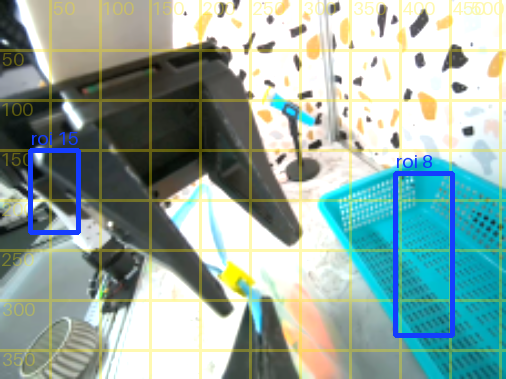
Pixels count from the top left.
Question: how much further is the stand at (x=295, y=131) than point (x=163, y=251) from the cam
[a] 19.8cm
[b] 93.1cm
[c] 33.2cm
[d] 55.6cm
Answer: d

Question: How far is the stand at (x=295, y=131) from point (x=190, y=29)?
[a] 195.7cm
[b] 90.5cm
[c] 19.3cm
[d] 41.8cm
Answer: d

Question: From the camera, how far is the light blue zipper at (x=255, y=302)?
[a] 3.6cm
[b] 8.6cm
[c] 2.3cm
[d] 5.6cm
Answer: b

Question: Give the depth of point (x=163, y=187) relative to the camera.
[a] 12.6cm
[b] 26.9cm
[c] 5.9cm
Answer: a

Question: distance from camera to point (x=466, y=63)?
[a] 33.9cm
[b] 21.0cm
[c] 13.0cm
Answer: a

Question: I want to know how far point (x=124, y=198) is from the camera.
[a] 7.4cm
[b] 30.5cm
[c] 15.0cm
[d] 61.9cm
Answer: a

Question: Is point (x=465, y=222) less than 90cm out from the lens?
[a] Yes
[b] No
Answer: a

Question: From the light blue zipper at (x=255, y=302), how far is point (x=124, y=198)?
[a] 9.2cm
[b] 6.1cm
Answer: b

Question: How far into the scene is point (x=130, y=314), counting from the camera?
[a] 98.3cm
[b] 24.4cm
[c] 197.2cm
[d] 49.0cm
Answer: d

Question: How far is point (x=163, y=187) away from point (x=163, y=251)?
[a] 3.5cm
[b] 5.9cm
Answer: b

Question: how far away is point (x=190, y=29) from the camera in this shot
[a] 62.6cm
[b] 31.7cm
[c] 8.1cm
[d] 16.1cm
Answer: a

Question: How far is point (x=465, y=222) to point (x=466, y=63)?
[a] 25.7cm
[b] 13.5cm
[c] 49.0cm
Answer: a

